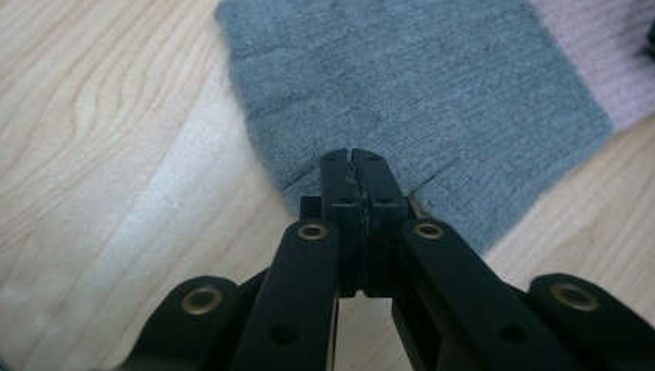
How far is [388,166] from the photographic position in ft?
0.306

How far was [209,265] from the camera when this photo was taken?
109 mm

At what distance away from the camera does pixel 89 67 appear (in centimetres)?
11.9

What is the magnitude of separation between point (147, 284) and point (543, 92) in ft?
0.487

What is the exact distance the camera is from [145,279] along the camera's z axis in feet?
0.354

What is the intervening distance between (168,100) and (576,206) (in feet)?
0.484

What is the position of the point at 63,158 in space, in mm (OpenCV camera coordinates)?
(-90, -9, 113)

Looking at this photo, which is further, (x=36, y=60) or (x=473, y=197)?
(x=36, y=60)

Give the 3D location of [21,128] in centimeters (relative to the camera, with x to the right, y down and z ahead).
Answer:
(-10.5, -1.9, 11.5)

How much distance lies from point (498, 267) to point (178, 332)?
0.325 feet

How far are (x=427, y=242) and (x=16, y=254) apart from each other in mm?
127

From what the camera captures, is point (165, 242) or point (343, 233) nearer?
point (343, 233)

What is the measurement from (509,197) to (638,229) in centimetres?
5.7

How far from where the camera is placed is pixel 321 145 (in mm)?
99

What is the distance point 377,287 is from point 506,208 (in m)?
0.049

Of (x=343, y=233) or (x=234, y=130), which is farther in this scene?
(x=234, y=130)

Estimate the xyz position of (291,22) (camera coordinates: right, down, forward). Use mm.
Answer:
(-13, -58, 120)

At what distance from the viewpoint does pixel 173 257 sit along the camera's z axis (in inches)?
4.30

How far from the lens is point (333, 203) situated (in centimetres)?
8.1

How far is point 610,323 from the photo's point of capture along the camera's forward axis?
53 millimetres

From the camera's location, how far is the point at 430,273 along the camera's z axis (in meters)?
0.062
